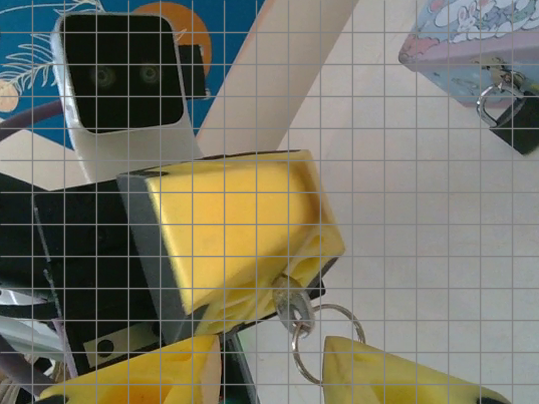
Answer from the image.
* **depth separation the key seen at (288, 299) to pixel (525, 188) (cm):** 16.2
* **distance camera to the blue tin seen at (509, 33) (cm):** 22.6
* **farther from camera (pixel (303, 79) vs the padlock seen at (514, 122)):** pixel (303, 79)
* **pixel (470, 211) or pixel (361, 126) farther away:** pixel (361, 126)
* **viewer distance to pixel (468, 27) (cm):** 26.1
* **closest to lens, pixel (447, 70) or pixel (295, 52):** pixel (447, 70)
